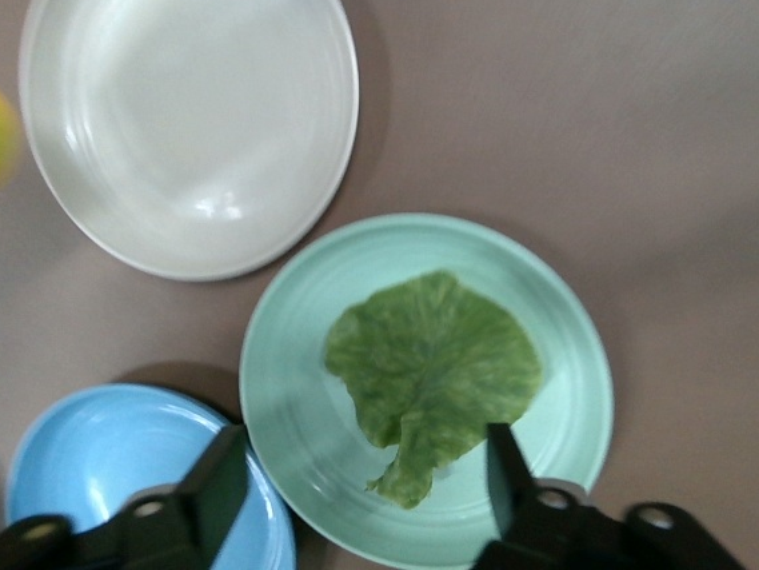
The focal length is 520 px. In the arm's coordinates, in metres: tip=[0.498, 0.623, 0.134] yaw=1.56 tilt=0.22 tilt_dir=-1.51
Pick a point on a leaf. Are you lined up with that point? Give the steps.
Leaf: at (435, 363)
Where the gripper would land: (428, 333)
Offset right in the image ≈ 0.004 m
Offset up in the image ≈ -0.015 m
Image right, in the arm's axes = (cos(yaw), sin(yaw)) = (cos(1.56), sin(1.56)) = (0.011, 1.000)
Image up, in the arm's axes = (-sin(yaw), cos(yaw)) = (-1.000, 0.011)
Move = offset right * image right + offset up * image up = 0.004 * (0.011, 1.000) + (-0.015) * (-1.000, 0.011) = (0.015, 0.004) m
Target = tip + move = (0.498, 0.623) + (0.015, 0.004) = (0.513, 0.627) m
Distance to move = sqrt(0.015^2 + 0.004^2) = 0.016 m
Lined up (within 0.02 m)? 0.016 < 0.02, so yes
